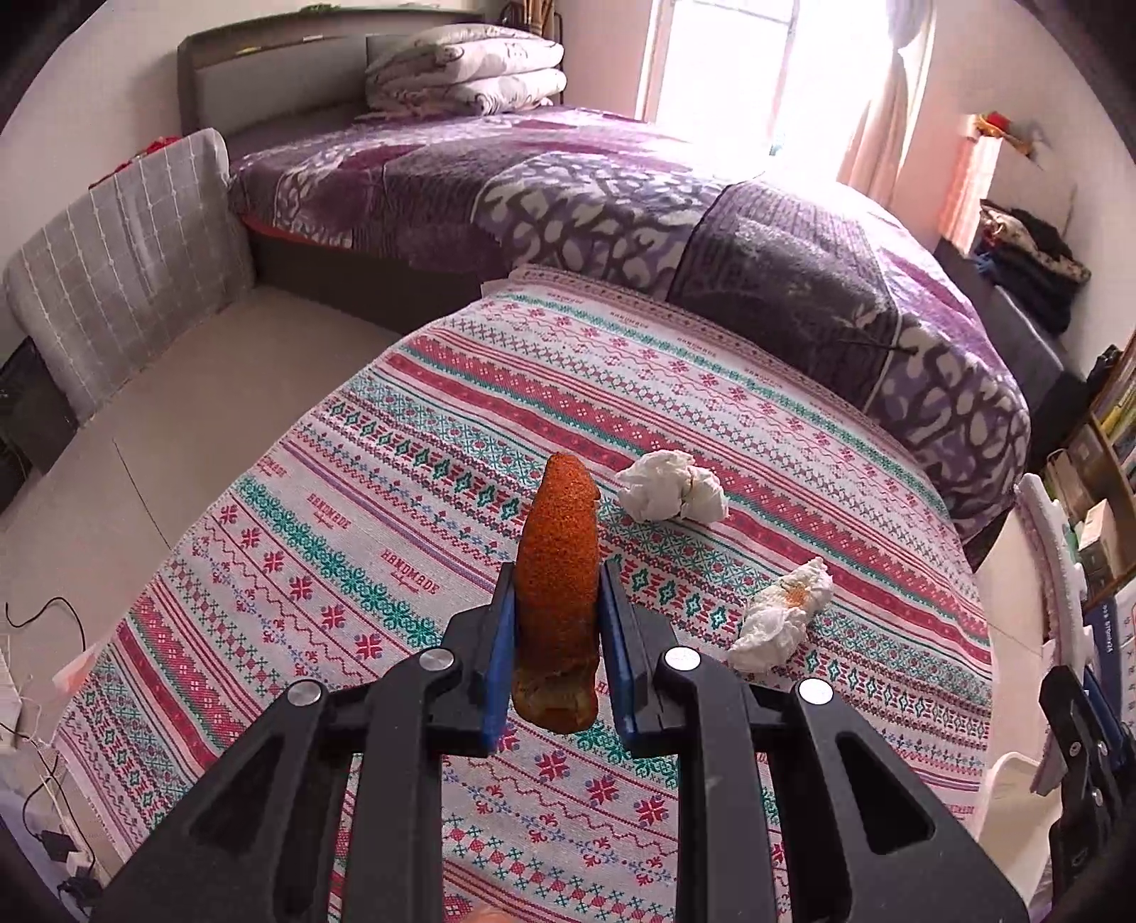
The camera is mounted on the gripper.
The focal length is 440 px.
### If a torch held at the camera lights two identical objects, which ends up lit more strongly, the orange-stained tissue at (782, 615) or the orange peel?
the orange peel

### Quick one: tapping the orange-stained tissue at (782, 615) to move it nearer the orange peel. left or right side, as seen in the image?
right

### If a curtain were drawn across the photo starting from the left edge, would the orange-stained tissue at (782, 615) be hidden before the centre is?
no

